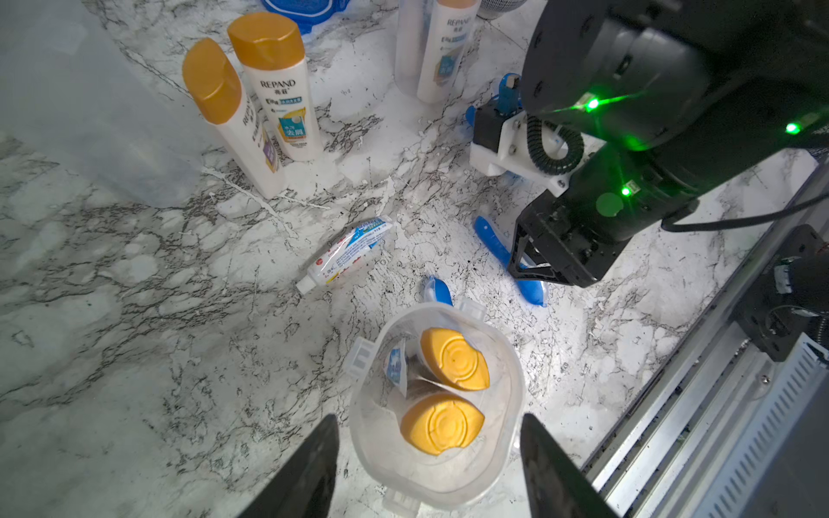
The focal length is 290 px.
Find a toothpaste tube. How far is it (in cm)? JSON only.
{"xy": [358, 241], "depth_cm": 26.1}
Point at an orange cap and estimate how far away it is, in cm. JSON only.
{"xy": [211, 78], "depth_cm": 16.2}
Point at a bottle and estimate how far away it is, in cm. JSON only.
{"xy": [266, 40], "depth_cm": 17.6}
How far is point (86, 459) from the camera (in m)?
0.20
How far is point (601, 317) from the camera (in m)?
0.31
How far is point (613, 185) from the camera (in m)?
0.16
